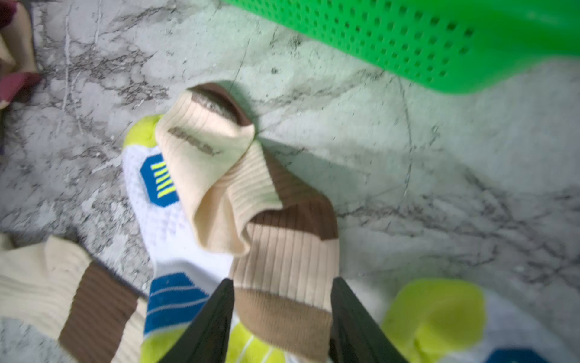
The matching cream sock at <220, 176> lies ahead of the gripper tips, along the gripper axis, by 7 centimeters.
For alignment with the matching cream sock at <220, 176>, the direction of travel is left.
